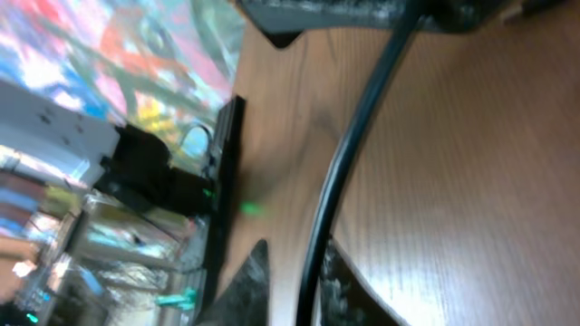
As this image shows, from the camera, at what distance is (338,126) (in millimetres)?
318

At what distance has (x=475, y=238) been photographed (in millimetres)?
180

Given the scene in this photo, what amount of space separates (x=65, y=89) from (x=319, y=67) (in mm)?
1084

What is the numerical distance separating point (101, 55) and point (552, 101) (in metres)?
1.104

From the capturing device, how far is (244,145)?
1.529ft

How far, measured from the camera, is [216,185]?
0.425m

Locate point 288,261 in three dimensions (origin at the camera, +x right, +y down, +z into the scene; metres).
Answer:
(0.001, 0.099, 0.292)

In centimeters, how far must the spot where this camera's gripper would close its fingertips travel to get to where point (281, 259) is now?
21.6

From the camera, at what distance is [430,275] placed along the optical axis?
190 millimetres

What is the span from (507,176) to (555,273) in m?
0.058

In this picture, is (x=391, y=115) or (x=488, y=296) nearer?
(x=488, y=296)

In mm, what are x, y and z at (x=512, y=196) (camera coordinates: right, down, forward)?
(134, 21, 174)

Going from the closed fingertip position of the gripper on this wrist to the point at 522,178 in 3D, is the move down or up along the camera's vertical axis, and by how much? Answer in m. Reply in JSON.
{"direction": "up", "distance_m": 0.025}

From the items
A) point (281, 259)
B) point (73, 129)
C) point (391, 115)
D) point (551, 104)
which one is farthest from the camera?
point (73, 129)

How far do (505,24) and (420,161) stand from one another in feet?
0.396

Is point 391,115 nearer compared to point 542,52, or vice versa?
point 542,52

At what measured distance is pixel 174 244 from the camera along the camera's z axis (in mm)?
407

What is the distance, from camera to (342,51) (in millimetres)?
370

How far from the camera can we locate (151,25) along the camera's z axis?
2.734 ft

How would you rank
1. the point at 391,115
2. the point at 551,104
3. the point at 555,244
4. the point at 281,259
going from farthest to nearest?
the point at 281,259 → the point at 391,115 → the point at 551,104 → the point at 555,244

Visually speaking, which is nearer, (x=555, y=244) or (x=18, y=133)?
(x=555, y=244)

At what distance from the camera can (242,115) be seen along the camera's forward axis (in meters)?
0.517

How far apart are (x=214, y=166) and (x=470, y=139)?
34.4cm

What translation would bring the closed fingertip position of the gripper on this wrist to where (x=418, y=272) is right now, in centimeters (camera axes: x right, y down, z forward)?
(8.8, 3.9, 10.2)

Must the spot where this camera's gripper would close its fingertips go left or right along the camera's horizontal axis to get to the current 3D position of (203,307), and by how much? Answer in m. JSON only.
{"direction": "left", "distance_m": 0.099}

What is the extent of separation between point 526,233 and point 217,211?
1.100 ft

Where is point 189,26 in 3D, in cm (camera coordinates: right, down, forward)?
(-27.7, -38.4, 83.2)
